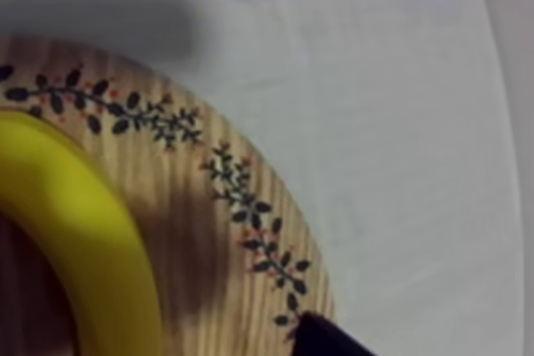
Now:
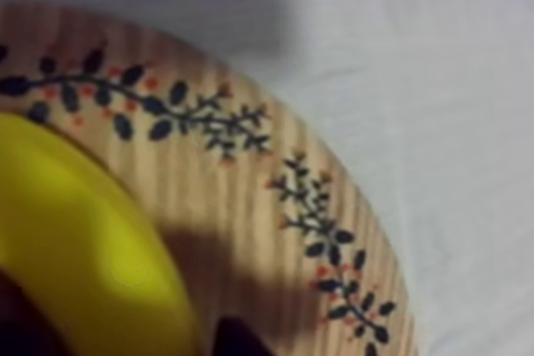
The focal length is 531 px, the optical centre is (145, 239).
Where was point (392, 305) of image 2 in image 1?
[307, 262]
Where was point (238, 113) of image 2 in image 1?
[177, 114]
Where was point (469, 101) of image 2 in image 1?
[377, 105]
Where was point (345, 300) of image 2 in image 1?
[267, 257]
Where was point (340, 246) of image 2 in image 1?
[260, 214]
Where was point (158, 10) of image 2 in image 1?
[120, 41]
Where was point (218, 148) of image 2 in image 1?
[162, 140]
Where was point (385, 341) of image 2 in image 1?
[303, 292]
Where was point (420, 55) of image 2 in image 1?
[331, 69]
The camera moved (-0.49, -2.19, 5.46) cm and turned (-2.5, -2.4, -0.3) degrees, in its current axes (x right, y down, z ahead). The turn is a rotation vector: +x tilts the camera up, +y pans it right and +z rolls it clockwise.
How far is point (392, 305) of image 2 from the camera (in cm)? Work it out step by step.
Match in image 1: (307, 262)
Lens distortion: too large to triangulate
Estimated depth ≈ 16.8 cm
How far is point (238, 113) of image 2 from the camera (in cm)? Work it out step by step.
Match in image 1: (177, 114)
Lens distortion: small
Without the rotation = (177, 114) rotated by (2.5, 2.4, 0.3) degrees = (201, 89)
Disparity in x = 201 − 238 = -37 px
Pixels from centre = 201 − 145 = 56 px
Depth = (focal length × move right − pixels from centre × move ahead) ÷ disparity = (531 × (-0.49) − 56 × 5.46) ÷ (-37) = (-260.19 − 305.76) ÷ (-37) = -565.95 ÷ (-37) = 15.3 cm
